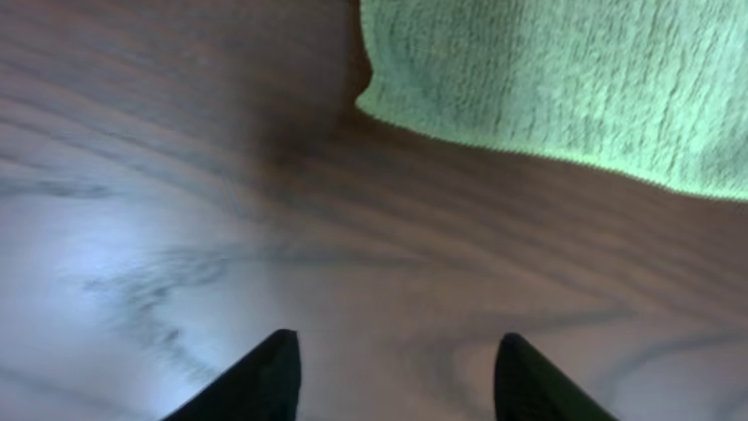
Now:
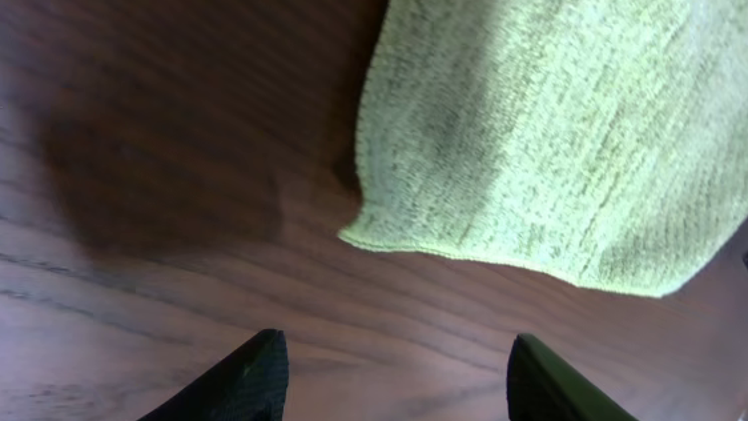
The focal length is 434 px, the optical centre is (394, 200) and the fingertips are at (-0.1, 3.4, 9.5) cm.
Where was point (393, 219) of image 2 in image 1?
[407, 92]
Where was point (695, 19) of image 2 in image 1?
out of view
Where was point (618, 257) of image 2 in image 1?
[726, 157]
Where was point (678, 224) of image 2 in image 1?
out of view
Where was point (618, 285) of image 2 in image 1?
[735, 189]
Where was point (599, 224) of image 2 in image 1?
[676, 113]
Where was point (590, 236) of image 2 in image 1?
[667, 128]
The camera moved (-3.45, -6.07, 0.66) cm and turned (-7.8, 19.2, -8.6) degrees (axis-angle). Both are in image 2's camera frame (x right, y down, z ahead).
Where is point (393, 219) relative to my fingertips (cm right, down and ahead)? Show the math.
In image 1: (407, 92)
Lens distortion: small
With the camera's turn undone = (407, 92) rotated by (7.8, -19.2, 8.6) degrees = (278, 12)
Shift in y = 12 − 219 = -207 px
Pixels from centre = 12 − 200 = -188 px
Depth = (focal length × move down − pixels from centre × move ahead) ÷ shift = (434 × (-6.07) − (-188) × 0.66) ÷ (-207) = (-2634.38 − (-124.08)) ÷ (-207) = -2510.3 ÷ (-207) = 12.1 cm
Right of the camera = (x − centre x) × depth ÷ focal length = (393 − 394) × 12.1 ÷ 434 = 0.0 cm
Down from the camera = (y − centre y) × depth ÷ focal length = (219 − 200) × 12.1 ÷ 434 = 0.5 cm
From the fingertips = (right, down, depth) − fingertips = (0.0, 0.5, 12.1) − (-0.1, 3.4, 9.5) = (0.1, -2.9, 2.6) cm
Between the fingers? no
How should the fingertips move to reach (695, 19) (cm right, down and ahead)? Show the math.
In image 1: out of view, so can't triangulate
Estimated depth ≈ 17.8 cm
Right of the camera ≈ 12.5 cm
Down from the camera ≈ -7.5 cm
From the fingertips = (right, down, depth) − fingertips = (12.5, -7.5, 17.8) − (-0.1, 3.4, 9.5) = (12.6, -10.9, 8.3) cm
Between the fingers? no
